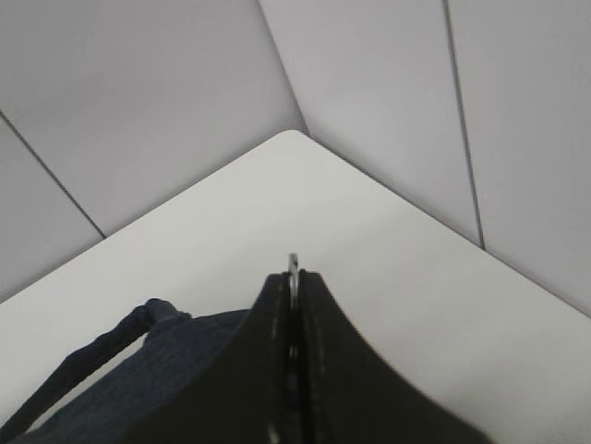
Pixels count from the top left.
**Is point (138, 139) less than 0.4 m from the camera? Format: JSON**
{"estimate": false}

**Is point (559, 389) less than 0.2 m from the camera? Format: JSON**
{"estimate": false}

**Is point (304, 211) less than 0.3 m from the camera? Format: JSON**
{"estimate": false}

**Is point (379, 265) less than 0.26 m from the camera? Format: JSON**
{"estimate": false}

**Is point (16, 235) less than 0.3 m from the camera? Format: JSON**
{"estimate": false}

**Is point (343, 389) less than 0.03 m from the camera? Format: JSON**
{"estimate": false}

